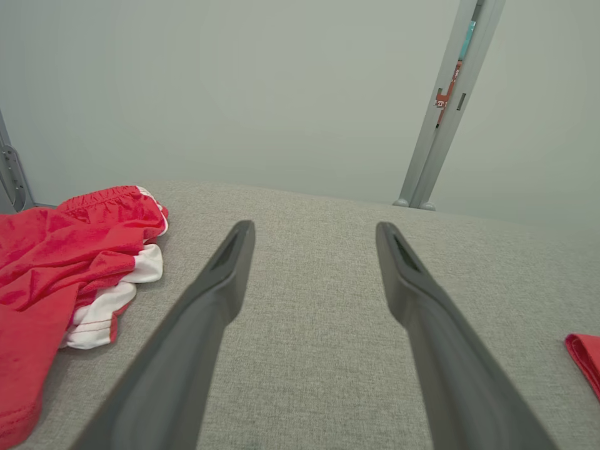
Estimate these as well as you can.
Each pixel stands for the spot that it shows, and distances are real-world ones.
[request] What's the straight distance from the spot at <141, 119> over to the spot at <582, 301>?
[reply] Approx. 81.1 centimeters
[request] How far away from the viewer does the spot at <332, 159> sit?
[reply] Approx. 70.2 centimeters
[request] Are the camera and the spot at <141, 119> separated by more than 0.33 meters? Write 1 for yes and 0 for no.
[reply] 1
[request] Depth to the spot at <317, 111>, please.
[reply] Approx. 64.6 centimeters
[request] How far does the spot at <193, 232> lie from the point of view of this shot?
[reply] Approx. 31.8 centimeters
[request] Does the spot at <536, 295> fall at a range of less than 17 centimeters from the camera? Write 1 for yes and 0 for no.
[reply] 0
